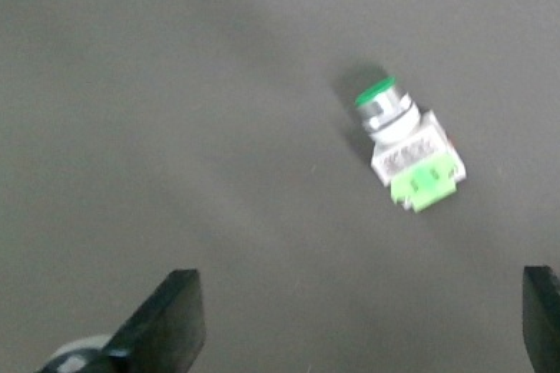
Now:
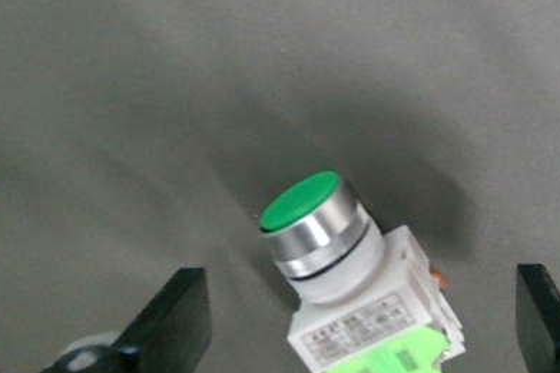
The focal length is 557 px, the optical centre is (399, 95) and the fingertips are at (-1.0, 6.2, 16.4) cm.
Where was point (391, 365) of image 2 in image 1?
[426, 176]
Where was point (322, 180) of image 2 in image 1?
[386, 81]
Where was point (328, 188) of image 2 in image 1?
[389, 84]
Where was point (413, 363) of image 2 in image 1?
[437, 175]
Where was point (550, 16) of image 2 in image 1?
out of view
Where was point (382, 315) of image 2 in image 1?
[421, 146]
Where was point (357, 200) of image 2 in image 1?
[403, 94]
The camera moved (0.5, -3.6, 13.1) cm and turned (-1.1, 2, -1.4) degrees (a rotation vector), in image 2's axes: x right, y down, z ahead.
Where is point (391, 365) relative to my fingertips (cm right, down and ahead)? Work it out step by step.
Match in image 1: (426, 176)
Lens distortion: small
With the camera's turn undone = (426, 176) rotated by (1.1, -2, 1.4) degrees = (405, 165)
Parallax in y = 165 - 365 = -200 px
Pixels from centre = 165 - 95 = 70 px
Depth = (focal length · move down - pixels from centre · move ahead) / parallax = (557 · (-3.6) - 70 · 13.1) / (-200) = (-2005.2 - 917) / (-200) = -2922.2 / (-200) = 14.6 cm
Right of the camera = (x - centre x) · depth / focal length = (391 - 399) · 14.6 / 557 = -0.2 cm
Down from the camera = (y - centre y) · depth / focal length = (365 - 95) · 14.6 / 557 = 7.1 cm
From the fingertips = (right, down, depth) - fingertips = (-0.2, 7.1, 14.6) - (-1.0, 6.2, 16.4) = (0.8, 0.9, -1.8) cm
Would the fingertips close on that exact spot? yes
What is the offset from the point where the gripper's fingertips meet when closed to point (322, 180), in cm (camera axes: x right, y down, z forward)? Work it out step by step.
Match in image 1: (386, 81)
Lens distortion: small
With the camera's turn undone = (386, 81) rotated by (1.1, -2, 1.4) degrees = (367, 70)
Parallax in y = 70 - 180 = -110 px
Pixels from centre = 70 - 95 = -25 px
Depth = (focal length · move down - pixels from centre · move ahead) / parallax = (557 · (-3.6) - (-25) · 13.1) / (-110) = (-2005.2 - (-327.5)) / (-110) = -1677.7 / (-110) = 15.3 cm
Right of the camera = (x - centre x) · depth / focal length = (322 - 399) · 15.3 / 557 = -2.1 cm
Down from the camera = (y - centre y) · depth / focal length = (180 - 95) · 15.3 / 557 = 2.3 cm
From the fingertips = (right, down, depth) - fingertips = (-2.1, 2.3, 15.3) - (-1.0, 6.2, 16.4) = (-1.1, -3.9, -1.1) cm
Would the fingertips close on that exact spot? no
